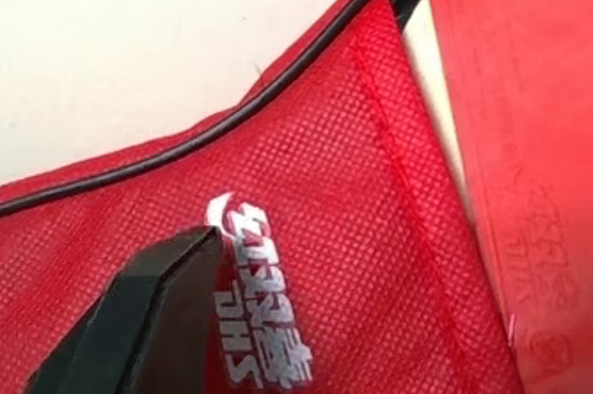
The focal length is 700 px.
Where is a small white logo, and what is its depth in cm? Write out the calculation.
Location: (265, 352)
Opposite edges: (214, 198), (278, 389)
Apparent span = sqrt((278 - 214)^2 + (389 - 198)^2) = 201 px
Actual span ≈ 3.6 cm
Depth = focal length * actual span / apparent span = 700 * 3.6 / 201 = 12.5 cm
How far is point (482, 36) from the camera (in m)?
0.13
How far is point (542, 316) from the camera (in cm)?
11.7
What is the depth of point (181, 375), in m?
0.10
